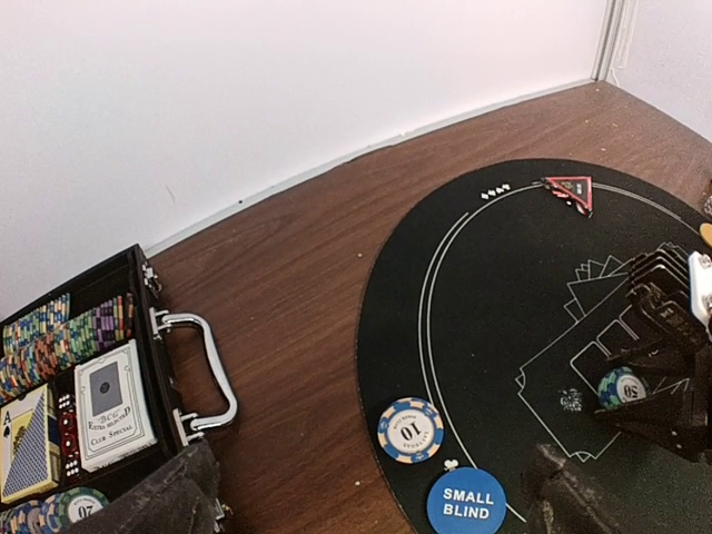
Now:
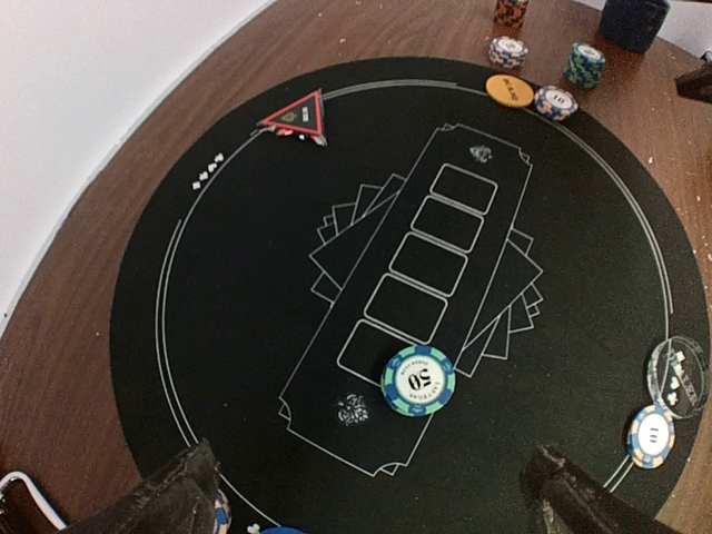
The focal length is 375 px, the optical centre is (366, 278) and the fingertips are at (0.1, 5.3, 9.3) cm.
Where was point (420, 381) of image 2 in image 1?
[631, 392]
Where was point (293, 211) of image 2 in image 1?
[559, 249]
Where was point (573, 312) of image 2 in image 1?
out of view
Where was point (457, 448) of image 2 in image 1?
[633, 460]
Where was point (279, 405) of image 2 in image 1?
[518, 374]
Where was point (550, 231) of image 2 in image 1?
out of view
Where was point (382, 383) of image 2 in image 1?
[599, 388]
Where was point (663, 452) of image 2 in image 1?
out of view
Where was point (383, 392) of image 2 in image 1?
[598, 395]
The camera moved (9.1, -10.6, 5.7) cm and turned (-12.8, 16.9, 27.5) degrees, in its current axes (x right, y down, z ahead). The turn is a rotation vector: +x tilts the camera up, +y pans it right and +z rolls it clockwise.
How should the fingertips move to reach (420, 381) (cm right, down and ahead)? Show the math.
In image 1: (631, 392)
Lens distortion: significant, but it mostly cancels in the depth
Without the rotation = (631, 392) rotated by (12.8, -16.9, -27.5) degrees = (492, 208)
Parallax in y = 208 - 381 = -173 px
Pixels from centre = 208 - 278 = -70 px
Depth = (focal length × move down - pixels from centre × move ahead) / parallax = (375 × (-10.6) - (-70) × 5.7) / (-173) = (-3975 - (-399)) / (-173) = -3576 / (-173) = 20.7 cm
Right of the camera ≈ 3.1 cm
Down from the camera ≈ 5.9 cm
Offset = (right, down, depth) - fingertips = (3.1, 5.9, 20.7) - (0.1, 5.3, 9.3) = (3.0, 0.6, 11.4) cm
Between the fingers? no
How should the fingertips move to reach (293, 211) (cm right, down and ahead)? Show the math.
In image 1: (559, 249)
Lens distortion: too large to triangulate
Estimated depth ≈ 27.3 cm
Right of the camera = (x - centre x) × depth / focal length = (293 - 366) × 27.3 / 375 = -5.3 cm
Down from the camera = (y - centre y) × depth / focal length = (211 - 278) × 27.3 / 375 = -4.9 cm
Offset = (right, down, depth) - fingertips = (-5.3, -4.9, 27.3) - (0.1, 5.3, 9.3) = (-5.4, -10.2, 18.0) cm
Between the fingers? no
